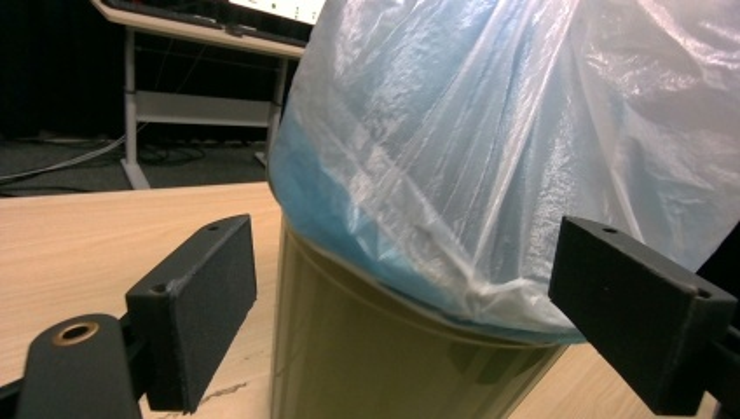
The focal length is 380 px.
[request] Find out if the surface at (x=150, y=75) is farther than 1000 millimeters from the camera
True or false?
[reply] True
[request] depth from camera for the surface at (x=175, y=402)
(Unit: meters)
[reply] Around 0.068 meters.
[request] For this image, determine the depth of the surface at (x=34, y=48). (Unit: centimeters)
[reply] The depth is 169.7 centimeters.
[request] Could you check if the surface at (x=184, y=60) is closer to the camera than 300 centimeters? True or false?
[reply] True
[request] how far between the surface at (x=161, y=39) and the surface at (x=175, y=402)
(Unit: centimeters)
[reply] 212.8 centimeters
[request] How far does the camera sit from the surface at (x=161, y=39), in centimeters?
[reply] Maybe 177.6 centimeters.
